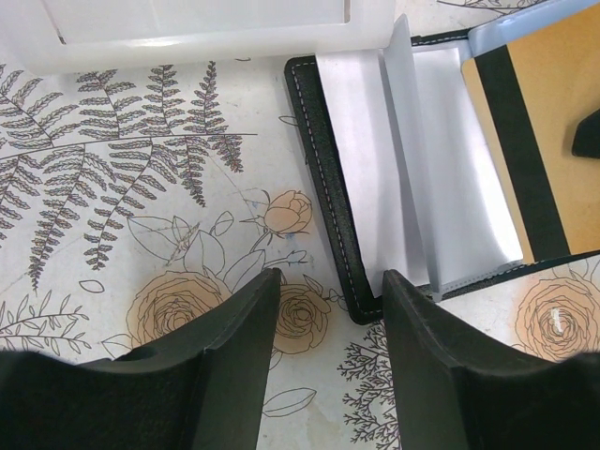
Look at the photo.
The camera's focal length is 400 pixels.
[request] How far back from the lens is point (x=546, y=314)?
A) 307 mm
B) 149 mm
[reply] B
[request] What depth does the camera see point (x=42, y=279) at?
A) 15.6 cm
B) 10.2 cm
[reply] A
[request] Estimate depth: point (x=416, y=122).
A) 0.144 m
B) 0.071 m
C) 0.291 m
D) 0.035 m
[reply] A
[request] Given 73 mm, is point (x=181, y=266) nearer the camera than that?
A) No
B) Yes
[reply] A
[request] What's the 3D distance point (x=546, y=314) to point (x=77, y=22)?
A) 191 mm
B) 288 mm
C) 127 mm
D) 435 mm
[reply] A
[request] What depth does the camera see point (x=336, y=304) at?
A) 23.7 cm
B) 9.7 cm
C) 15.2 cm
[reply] C
